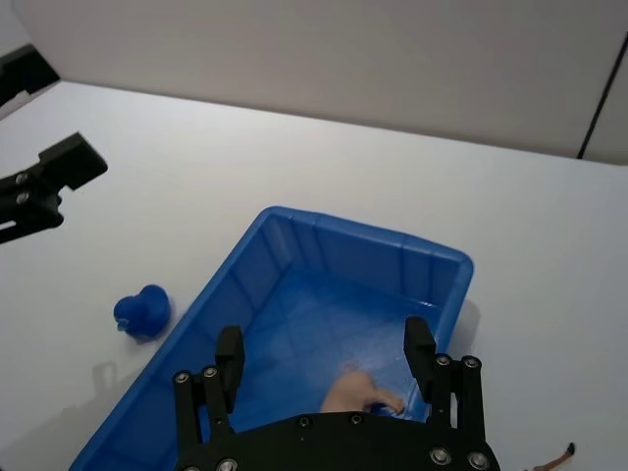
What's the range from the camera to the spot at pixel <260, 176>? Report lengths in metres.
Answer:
Depth: 0.491m.
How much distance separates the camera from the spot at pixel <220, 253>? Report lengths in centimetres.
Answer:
Estimated at 42.1cm.
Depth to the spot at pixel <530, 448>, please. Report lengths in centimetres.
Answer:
The spot at pixel <530, 448> sits about 25.0cm away.
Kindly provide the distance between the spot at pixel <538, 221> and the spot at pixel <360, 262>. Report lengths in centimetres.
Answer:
Looks like 18.0cm.
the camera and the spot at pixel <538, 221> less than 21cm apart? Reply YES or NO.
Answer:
NO
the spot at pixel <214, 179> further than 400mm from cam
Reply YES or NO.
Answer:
YES
